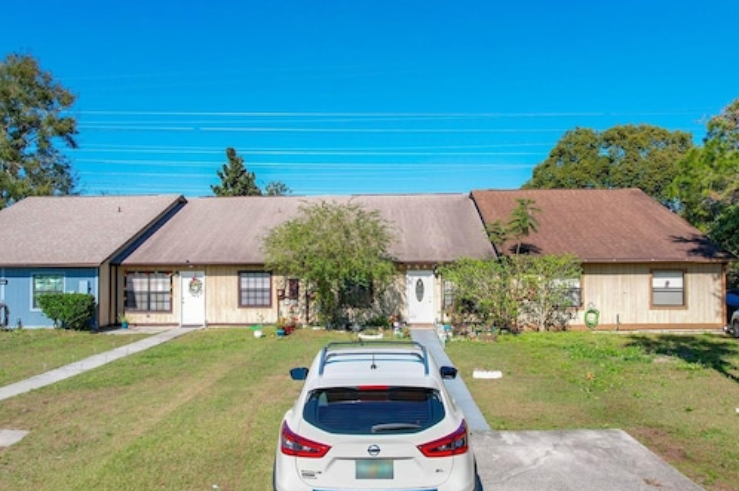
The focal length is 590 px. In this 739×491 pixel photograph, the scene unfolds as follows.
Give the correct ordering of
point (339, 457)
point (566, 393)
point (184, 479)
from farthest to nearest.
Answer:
point (566, 393) > point (184, 479) > point (339, 457)

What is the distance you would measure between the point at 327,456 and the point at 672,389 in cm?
898

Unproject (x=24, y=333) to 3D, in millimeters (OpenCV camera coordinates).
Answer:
(-12015, 3058, 20415)

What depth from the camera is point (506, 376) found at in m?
12.5

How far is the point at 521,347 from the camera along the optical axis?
1657 centimetres

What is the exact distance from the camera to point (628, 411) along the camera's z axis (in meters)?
9.43

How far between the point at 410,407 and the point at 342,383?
591 millimetres

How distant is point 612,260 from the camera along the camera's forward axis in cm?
2049

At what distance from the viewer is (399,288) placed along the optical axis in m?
21.8

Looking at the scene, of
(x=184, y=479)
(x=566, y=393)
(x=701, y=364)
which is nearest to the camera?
(x=184, y=479)

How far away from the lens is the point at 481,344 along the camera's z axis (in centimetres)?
1722

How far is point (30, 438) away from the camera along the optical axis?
26.7 ft

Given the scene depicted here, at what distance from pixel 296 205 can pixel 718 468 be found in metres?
21.5

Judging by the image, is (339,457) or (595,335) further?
(595,335)

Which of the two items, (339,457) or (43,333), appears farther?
(43,333)

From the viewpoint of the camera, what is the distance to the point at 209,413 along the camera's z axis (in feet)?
30.7

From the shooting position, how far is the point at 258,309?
22.1m

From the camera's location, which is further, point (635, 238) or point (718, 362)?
point (635, 238)

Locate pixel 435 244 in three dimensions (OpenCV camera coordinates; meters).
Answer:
(2.55, -0.05, 22.58)

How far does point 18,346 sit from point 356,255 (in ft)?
34.8

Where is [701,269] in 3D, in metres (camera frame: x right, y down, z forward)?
(11.88, 0.86, 20.91)

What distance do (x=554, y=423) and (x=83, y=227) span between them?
21661mm

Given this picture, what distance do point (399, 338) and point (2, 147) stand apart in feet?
100
